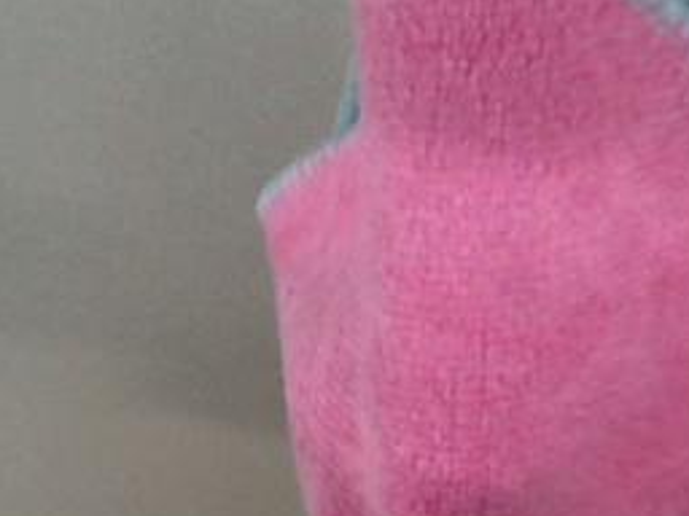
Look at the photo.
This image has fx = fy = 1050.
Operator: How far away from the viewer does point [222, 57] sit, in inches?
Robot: Around 10.7 inches
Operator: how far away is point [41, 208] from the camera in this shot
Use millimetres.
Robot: Around 296 millimetres
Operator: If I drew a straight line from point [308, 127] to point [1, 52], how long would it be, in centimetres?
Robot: Around 8.0 centimetres
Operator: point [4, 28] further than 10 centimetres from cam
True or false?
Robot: True
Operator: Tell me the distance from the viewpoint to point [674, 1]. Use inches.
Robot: Around 5.0 inches
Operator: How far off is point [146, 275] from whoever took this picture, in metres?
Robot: Around 0.296 metres
